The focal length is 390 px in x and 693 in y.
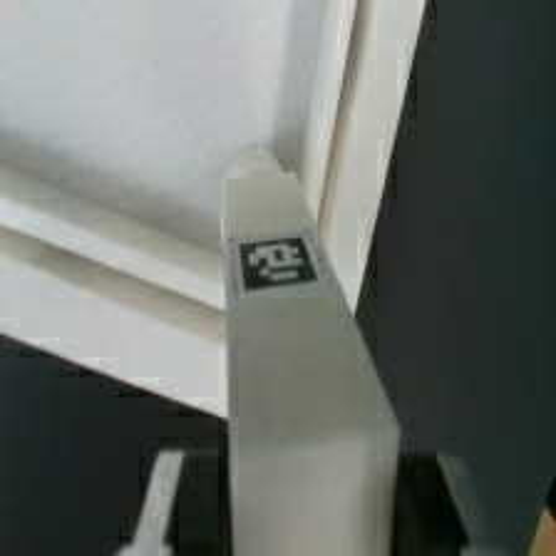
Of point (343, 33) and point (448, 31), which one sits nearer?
point (343, 33)

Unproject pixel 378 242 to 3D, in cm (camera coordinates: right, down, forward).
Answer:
(5.2, -1.0, 21.1)

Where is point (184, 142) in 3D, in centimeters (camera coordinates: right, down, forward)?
(-4.6, -3.5, 18.6)

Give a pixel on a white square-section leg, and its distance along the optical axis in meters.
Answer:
[304, 398], 0.076 meters

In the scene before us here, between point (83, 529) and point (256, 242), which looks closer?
point (256, 242)

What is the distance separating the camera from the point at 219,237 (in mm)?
196

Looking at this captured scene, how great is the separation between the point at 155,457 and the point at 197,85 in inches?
4.55

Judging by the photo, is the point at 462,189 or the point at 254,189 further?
the point at 462,189

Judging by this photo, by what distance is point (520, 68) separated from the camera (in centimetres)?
20.5

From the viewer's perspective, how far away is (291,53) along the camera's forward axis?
0.185 meters

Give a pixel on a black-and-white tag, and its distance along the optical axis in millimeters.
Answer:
[274,264], 112 millimeters

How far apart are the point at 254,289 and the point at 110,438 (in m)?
0.145

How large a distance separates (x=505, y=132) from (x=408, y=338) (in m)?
0.080

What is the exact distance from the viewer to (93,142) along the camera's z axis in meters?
0.181

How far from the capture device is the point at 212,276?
18.0 centimetres

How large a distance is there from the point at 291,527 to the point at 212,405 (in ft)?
0.391

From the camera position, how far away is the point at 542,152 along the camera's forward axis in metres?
0.216

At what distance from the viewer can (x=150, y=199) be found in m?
0.188

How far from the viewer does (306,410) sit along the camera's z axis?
7.4cm
